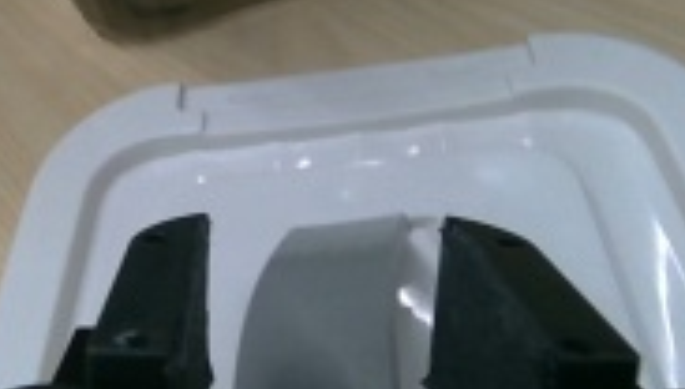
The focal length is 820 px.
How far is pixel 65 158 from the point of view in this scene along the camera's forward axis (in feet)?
0.674

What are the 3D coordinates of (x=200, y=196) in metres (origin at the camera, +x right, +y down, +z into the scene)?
(-0.037, 0.001, 0.208)

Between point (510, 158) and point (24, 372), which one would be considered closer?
point (24, 372)

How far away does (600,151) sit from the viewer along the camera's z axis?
0.205 metres

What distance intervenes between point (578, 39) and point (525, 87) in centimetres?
2.0

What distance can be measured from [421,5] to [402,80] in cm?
3.6

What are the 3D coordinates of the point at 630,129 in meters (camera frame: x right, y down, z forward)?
(0.069, -0.016, 0.207)

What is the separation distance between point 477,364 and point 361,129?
13.6cm

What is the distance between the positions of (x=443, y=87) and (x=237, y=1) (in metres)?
0.075

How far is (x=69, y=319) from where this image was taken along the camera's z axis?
177 mm

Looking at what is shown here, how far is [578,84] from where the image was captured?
213 mm

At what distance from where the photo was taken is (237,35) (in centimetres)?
25.2

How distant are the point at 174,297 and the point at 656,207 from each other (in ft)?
0.464

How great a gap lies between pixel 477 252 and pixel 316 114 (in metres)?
0.135

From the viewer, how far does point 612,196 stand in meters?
0.195

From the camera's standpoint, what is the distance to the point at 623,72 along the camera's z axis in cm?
21.2

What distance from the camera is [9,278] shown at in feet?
0.593

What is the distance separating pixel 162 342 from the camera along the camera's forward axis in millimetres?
72

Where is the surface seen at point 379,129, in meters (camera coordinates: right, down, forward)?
(0.009, -0.017, 0.219)
